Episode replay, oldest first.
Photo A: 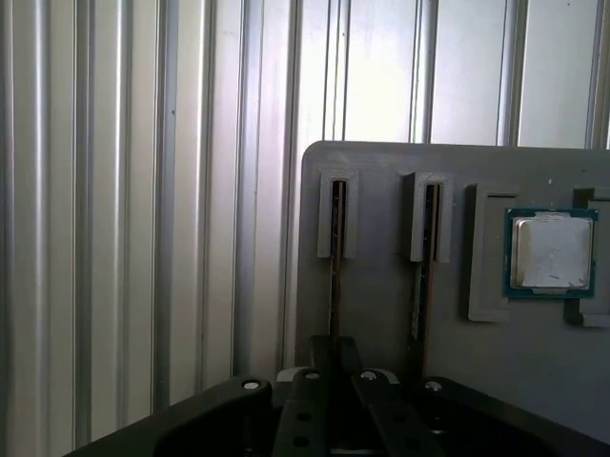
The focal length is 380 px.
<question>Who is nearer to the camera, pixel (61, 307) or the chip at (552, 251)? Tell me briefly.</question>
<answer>Going with the chip at (552, 251).</answer>
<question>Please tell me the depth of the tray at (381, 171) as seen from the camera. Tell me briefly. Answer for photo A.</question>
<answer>16.4 centimetres or so.</answer>
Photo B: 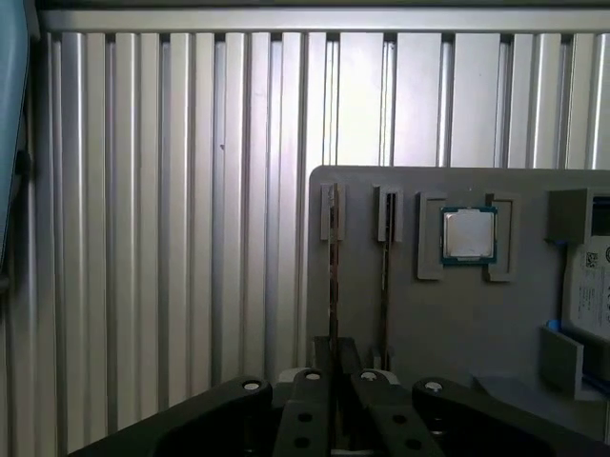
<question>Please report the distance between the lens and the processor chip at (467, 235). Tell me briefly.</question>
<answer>Approximately 24.2 centimetres.</answer>
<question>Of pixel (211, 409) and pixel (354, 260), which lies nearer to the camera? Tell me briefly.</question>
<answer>The nearer one is pixel (211, 409).</answer>
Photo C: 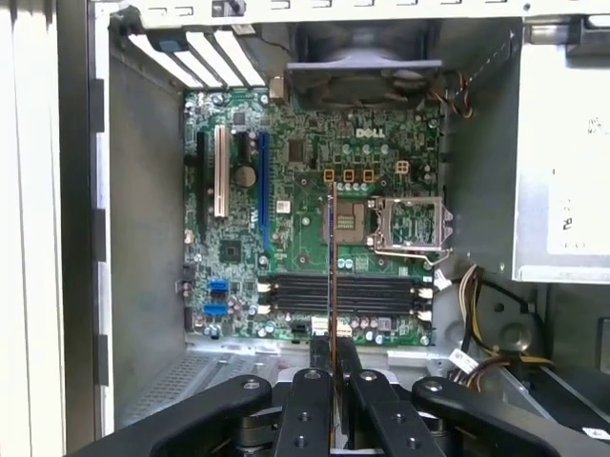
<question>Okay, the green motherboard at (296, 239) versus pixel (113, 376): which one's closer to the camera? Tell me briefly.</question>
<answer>The nearer one is pixel (113, 376).</answer>
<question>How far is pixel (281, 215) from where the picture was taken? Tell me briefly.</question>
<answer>Maybe 36.3 centimetres.</answer>
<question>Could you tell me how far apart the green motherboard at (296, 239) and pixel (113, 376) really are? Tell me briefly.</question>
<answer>My estimate is 18.7 centimetres.</answer>
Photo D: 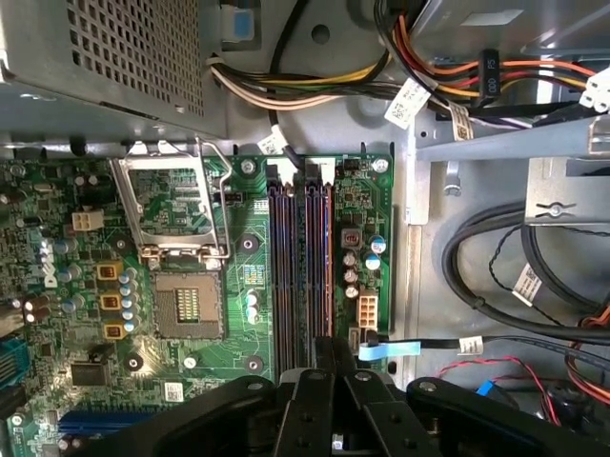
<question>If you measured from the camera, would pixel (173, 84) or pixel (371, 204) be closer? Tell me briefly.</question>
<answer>Pixel (173, 84), it seems.</answer>
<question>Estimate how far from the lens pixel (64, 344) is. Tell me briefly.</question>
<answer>I'd estimate 23.2 centimetres.</answer>
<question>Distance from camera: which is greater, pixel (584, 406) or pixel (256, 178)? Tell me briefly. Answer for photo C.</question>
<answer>The more distant is pixel (256, 178).</answer>
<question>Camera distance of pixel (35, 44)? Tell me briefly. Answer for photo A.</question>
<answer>That's 17.7 centimetres.</answer>
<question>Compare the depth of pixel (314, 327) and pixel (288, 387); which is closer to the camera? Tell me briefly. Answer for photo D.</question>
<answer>Pixel (288, 387), it seems.</answer>
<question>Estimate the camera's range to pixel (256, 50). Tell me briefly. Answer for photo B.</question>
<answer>I'd estimate 26.1 centimetres.</answer>
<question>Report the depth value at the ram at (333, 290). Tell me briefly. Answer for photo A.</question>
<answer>About 16.6 centimetres from the camera.</answer>
